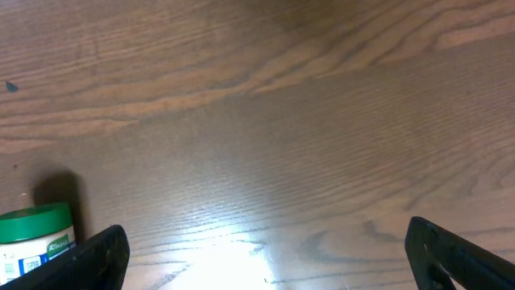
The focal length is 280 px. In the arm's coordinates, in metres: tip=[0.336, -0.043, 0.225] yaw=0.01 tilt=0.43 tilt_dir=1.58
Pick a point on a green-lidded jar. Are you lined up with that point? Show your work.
Green-lidded jar: pixel (34, 231)
Spot straight below the gripper: (262, 175)
Gap right in the image: about -0.230 m
Gap up in the image: about -0.053 m
Image right, in the arm's axes = (cos(yaw), sin(yaw)) = (cos(0.01), sin(0.01)) = (1.000, 0.010)
Image up, in the arm's axes = (-sin(yaw), cos(yaw)) = (-0.010, 1.000)
Move = gap right * image right + gap up * image up = -0.230 * (1.000, 0.010) + (-0.053) * (-0.010, 1.000) = (-0.229, -0.055) m
New position = tip + move = (0.336, -0.043) + (-0.229, -0.055) = (0.107, -0.098) m
Length of the move = sqrt((-0.229)^2 + (-0.055)^2) = 0.236 m
Lined up (within 0.02 m)? 0.236 >= 0.02, so no
